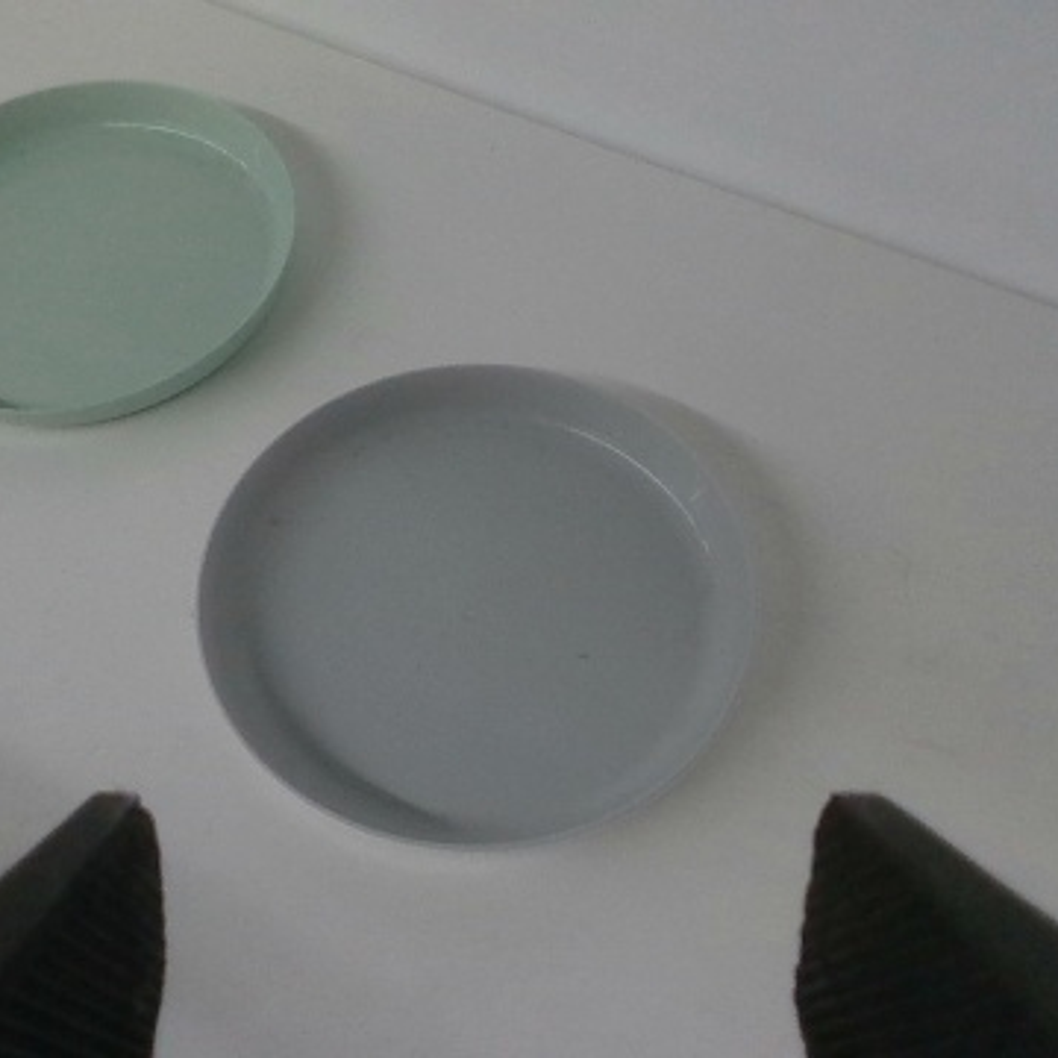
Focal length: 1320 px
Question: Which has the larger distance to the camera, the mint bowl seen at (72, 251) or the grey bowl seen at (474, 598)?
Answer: The mint bowl.

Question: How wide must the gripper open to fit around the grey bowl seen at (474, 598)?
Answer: Around 0.184 m.

